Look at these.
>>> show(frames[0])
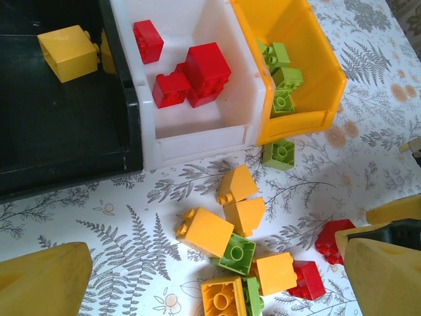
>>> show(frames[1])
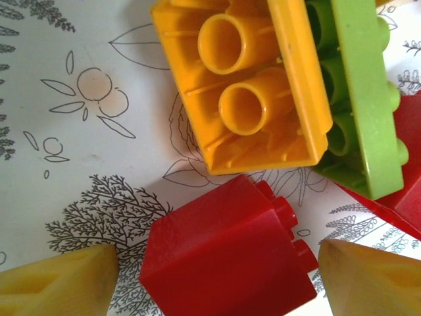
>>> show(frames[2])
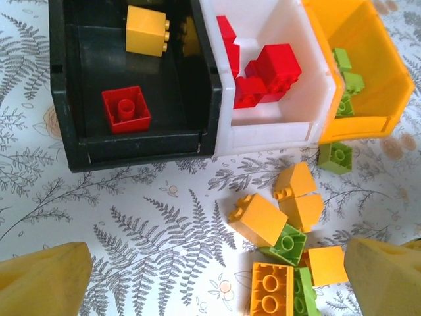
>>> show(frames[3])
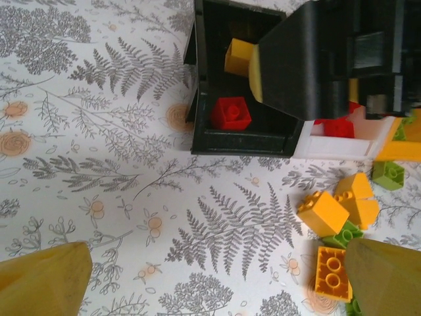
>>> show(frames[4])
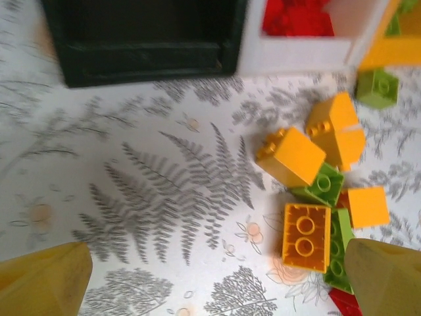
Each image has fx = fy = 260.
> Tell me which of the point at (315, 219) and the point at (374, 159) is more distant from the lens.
the point at (374, 159)
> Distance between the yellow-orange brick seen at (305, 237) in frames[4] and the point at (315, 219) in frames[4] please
16 mm
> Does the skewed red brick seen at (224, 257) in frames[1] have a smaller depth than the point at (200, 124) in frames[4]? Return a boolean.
true
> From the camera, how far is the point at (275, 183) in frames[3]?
312 mm
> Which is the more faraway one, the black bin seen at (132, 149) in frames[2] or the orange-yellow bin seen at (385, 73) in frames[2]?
the orange-yellow bin
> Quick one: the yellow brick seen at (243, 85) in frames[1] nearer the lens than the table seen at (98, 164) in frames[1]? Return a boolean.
true
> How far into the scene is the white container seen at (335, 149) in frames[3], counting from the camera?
310 mm
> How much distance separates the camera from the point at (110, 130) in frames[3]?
282 mm
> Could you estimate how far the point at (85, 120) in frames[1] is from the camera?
83 mm
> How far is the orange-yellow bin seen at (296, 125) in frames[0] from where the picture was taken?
297 mm
